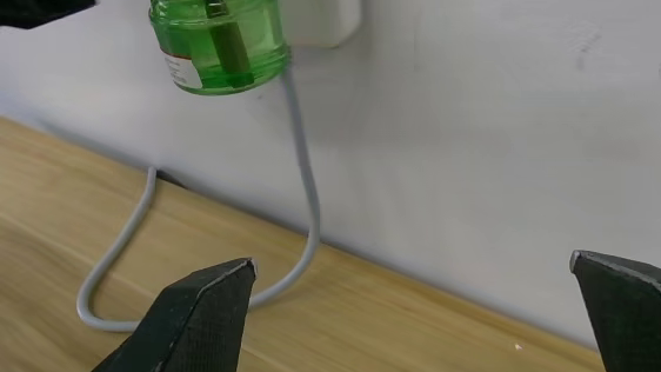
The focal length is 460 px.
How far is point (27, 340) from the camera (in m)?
0.296
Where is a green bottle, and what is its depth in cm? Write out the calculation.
Location: (218, 28)
Endpoints: (159, 42), (280, 25)
Size in pixels = sqrt((280 - 159)^2 + (42 - 25)^2) = 122 px
True size: about 4.6 cm
Distance = focal length * true size / size in pixels = 460 * 4.6 / 122 = 17.3 cm
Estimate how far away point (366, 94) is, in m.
0.256
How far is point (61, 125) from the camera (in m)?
0.521
